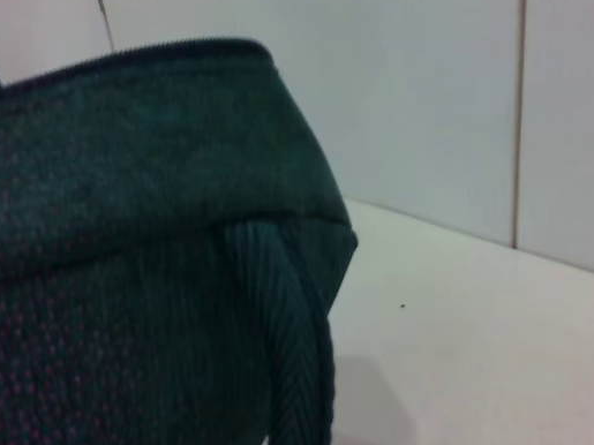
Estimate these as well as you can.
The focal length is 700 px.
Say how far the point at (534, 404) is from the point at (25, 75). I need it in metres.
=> 0.610 metres.
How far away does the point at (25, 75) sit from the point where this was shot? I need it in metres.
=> 0.718 metres.
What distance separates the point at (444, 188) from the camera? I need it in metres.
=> 0.411 metres.
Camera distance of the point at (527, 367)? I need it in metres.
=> 0.311 metres.
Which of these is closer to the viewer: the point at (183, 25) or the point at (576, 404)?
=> The point at (576, 404).
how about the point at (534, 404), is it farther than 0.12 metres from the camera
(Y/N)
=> Y.
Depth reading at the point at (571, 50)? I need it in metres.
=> 0.323 metres.
